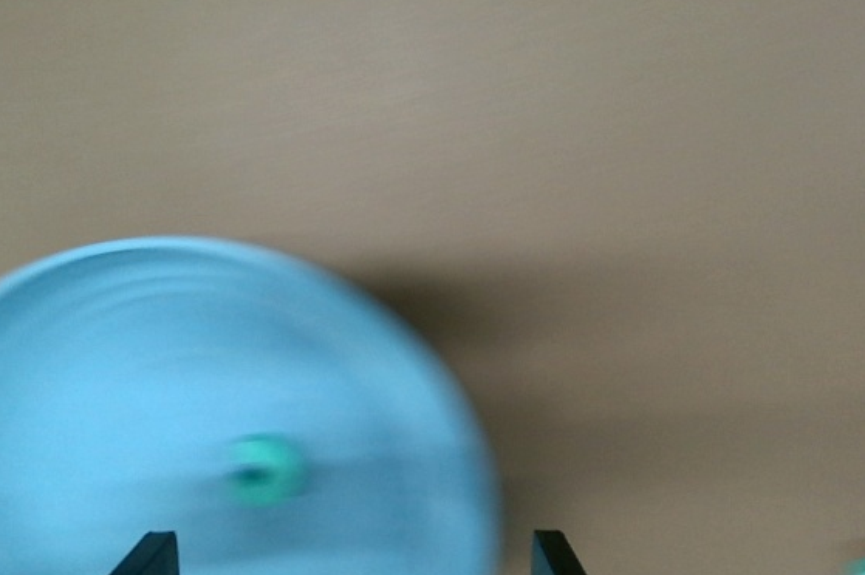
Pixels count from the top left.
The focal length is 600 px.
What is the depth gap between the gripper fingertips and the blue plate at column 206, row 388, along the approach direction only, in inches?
~1.7 inches
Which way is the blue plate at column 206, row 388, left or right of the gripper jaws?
left
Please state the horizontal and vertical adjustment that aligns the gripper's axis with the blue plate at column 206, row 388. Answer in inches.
2.1 inches left and 1.3 inches up
